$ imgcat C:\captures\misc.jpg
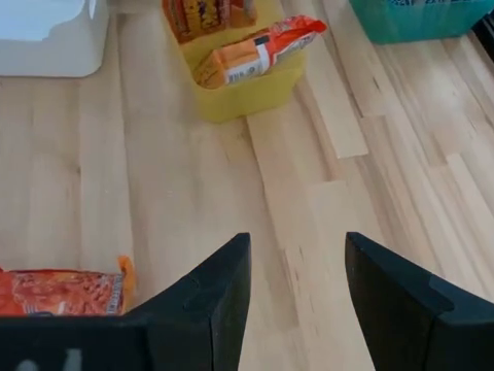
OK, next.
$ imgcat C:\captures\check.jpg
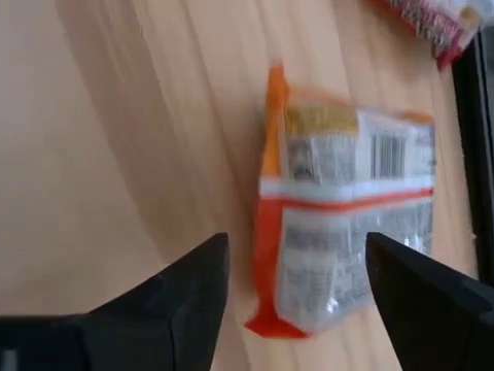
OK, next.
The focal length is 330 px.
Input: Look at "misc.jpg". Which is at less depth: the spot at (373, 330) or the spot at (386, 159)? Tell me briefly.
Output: The spot at (373, 330) is closer.
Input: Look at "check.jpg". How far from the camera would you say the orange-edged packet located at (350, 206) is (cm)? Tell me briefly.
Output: Estimated at 13.8 centimetres.
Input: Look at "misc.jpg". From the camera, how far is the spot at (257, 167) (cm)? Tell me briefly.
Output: It's about 37.0 centimetres away.
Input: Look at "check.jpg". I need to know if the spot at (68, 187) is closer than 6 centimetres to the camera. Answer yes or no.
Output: no
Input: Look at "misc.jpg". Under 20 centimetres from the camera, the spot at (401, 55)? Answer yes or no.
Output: no
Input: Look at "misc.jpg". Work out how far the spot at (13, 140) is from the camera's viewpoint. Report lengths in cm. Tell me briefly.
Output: Roughly 36.7 centimetres.
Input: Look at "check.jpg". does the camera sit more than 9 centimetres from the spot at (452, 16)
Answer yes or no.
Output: yes
